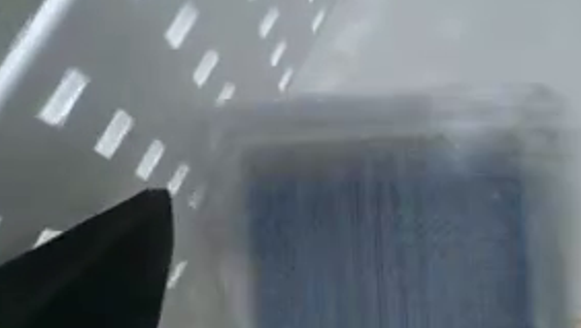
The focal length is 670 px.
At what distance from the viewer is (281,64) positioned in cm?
18.4

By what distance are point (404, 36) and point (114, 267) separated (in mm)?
139

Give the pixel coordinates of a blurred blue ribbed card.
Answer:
[388, 277]

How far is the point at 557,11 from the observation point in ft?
0.647

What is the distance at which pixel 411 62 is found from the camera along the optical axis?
200 millimetres

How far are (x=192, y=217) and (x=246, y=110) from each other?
3.1cm

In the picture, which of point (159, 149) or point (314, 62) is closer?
point (159, 149)

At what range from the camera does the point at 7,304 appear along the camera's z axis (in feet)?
0.230

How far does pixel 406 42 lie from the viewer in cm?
20.2

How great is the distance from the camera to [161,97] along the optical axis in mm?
132

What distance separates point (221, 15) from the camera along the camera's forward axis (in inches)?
5.47

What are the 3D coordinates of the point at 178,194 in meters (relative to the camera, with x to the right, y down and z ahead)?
(-0.026, 0.007, 0.161)

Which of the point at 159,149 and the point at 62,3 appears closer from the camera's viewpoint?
the point at 62,3

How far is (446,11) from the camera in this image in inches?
7.95

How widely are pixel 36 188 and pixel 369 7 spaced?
128 mm

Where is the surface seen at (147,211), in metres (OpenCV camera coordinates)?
(-0.020, 0.007, 0.098)
